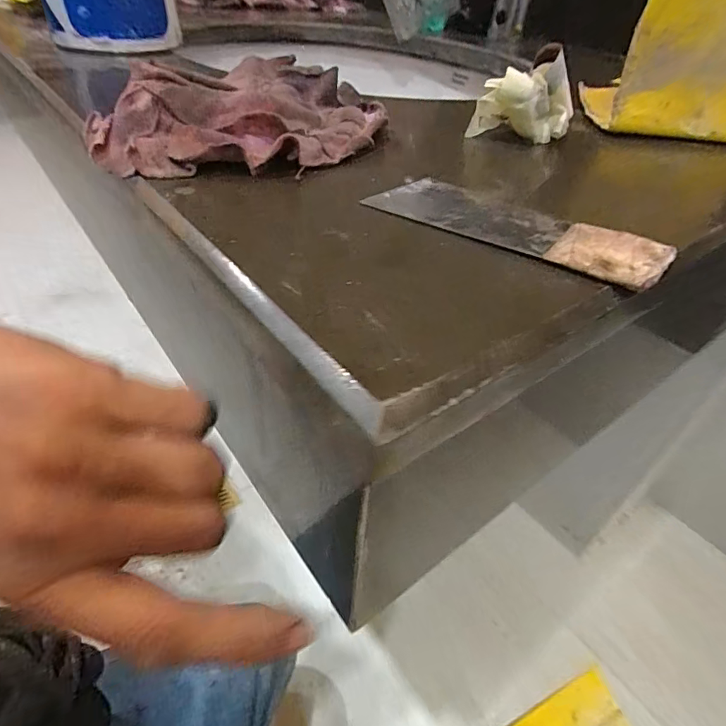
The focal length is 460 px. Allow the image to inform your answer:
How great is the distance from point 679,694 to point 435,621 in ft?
1.36

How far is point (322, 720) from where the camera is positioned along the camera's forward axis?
2.333 ft

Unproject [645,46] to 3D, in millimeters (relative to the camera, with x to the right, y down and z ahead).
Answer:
(144, -162, 233)

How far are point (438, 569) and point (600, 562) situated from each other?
344 millimetres

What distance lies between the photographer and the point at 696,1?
8.81 inches

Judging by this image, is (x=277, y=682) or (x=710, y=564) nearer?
(x=277, y=682)

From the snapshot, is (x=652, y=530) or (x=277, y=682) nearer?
(x=277, y=682)

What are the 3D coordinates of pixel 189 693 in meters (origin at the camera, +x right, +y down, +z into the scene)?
(-0.186, 0.355, 0.490)

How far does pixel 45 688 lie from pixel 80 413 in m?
0.30

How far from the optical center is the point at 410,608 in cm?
83.0

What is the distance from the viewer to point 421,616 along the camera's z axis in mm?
820

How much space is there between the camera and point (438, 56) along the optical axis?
0.58 metres

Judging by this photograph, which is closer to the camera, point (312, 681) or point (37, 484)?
point (37, 484)

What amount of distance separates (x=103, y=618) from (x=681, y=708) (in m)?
0.99

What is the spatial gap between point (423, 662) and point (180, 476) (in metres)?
0.80

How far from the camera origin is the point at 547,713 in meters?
0.23

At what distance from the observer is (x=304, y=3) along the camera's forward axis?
754mm

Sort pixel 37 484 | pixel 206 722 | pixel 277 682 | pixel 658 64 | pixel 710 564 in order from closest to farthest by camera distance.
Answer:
pixel 37 484 → pixel 658 64 → pixel 206 722 → pixel 277 682 → pixel 710 564

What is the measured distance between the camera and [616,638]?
2.729 ft

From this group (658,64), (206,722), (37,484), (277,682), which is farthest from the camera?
(277,682)

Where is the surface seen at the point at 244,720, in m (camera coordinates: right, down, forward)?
(-0.124, 0.374, 0.479)

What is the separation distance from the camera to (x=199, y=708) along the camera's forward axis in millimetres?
478

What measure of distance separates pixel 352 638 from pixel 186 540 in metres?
0.77
